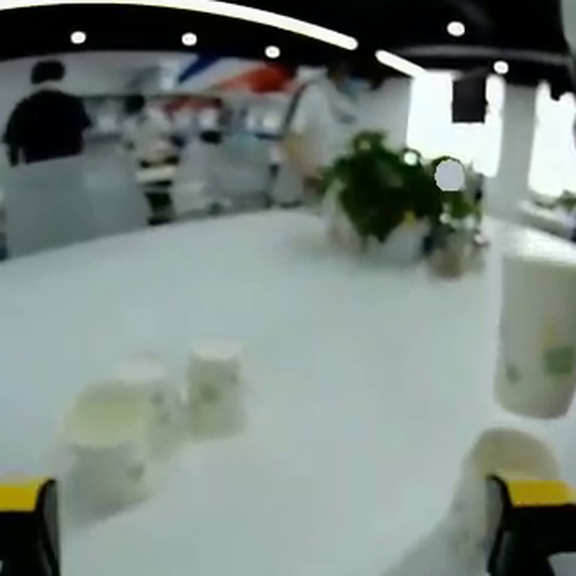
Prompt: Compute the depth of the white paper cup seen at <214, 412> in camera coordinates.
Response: ~13.4in.

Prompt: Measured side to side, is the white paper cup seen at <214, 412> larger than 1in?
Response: Yes.

